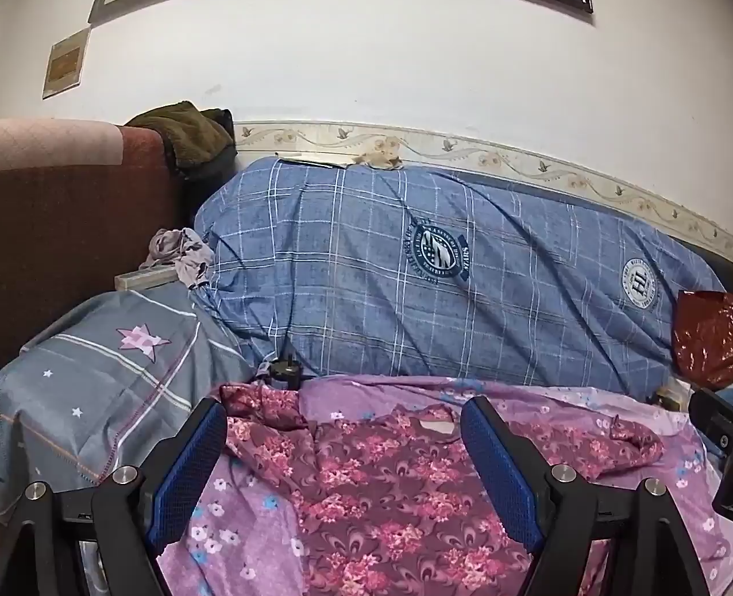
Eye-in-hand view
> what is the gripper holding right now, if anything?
it doesn't look like it's holding anything.
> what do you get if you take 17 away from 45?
28
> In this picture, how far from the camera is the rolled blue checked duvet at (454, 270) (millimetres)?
I'd estimate 714 mm.
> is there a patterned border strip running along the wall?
yes, there is
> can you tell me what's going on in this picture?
a robot's grippers reach over a bed where a flowery long-sleeved top is laid out on a purple floral sheet, with a big blue checked cover behind it.
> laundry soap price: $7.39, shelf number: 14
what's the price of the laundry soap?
$7.39
